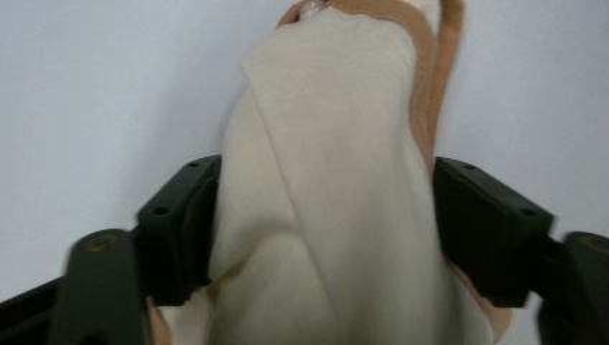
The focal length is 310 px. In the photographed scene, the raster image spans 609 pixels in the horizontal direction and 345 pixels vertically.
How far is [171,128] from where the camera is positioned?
0.13 m

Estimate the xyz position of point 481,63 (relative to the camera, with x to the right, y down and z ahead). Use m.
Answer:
(0.070, -0.043, 0.122)

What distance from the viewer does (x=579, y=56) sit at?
119 mm

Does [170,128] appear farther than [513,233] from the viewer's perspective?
Yes

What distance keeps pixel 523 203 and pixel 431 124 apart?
51 millimetres

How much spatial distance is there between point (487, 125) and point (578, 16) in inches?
2.17

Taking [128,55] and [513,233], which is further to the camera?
[128,55]

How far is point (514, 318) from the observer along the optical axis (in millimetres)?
98

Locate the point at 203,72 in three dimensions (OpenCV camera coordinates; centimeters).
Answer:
(-4.3, -4.2, 13.1)

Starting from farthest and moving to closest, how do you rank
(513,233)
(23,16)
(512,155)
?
(23,16), (512,155), (513,233)

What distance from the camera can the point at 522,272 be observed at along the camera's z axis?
0.07m

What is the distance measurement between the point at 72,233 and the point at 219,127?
0.255 ft

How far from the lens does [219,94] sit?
0.13 metres

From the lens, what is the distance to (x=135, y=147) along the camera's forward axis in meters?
0.13

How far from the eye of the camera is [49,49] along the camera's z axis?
137 millimetres

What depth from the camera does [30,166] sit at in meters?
0.14

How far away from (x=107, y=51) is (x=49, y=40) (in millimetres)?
28

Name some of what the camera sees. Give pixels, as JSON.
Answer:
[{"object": "cream cloth", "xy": [338, 216]}]
